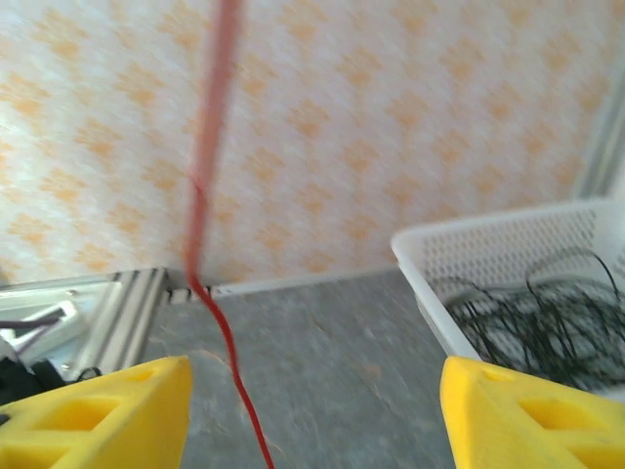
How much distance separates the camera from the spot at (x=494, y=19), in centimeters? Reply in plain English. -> The spot at (x=494, y=19) sits 49.3 cm from the camera.
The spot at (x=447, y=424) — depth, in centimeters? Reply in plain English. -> The spot at (x=447, y=424) has a depth from the camera of 9.1 cm.
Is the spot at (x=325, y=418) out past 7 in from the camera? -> Yep
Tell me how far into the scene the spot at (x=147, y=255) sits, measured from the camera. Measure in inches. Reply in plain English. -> Looking through the camera, the spot at (x=147, y=255) is about 23.9 in away.
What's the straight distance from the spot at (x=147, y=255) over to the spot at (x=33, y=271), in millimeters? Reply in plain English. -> Between the spot at (x=147, y=255) and the spot at (x=33, y=271), the distance is 178 mm.
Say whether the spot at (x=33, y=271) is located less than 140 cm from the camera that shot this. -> Yep
